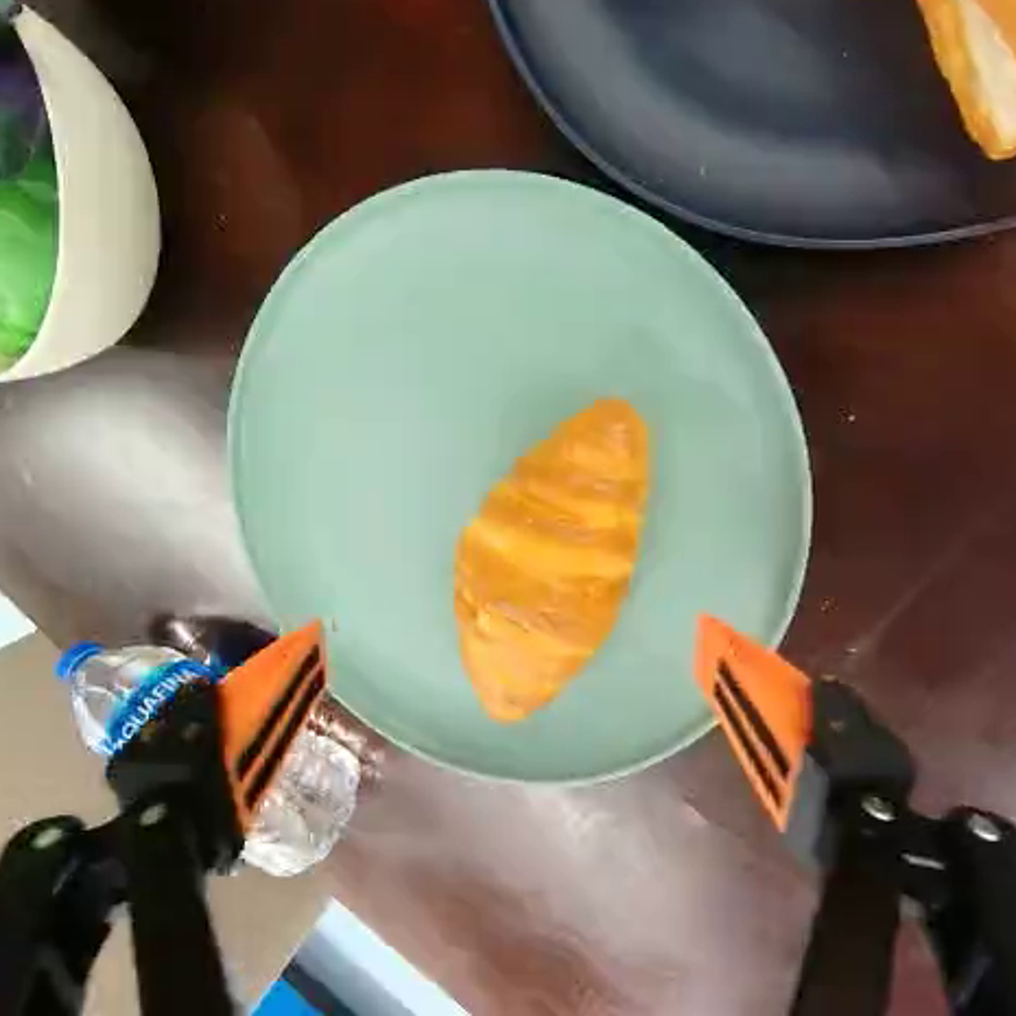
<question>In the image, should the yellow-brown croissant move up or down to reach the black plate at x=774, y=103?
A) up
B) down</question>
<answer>A</answer>
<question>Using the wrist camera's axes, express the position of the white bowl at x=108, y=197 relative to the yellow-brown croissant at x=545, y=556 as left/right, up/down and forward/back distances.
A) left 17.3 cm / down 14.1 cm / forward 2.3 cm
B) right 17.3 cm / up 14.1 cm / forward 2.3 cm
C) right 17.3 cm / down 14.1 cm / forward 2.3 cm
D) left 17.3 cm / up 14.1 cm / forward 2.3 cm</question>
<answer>D</answer>
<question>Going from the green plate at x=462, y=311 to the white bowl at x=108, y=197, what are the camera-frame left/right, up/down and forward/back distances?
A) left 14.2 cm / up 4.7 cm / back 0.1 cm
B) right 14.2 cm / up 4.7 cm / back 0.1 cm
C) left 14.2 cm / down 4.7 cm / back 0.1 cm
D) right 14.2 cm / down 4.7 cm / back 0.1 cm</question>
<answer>A</answer>
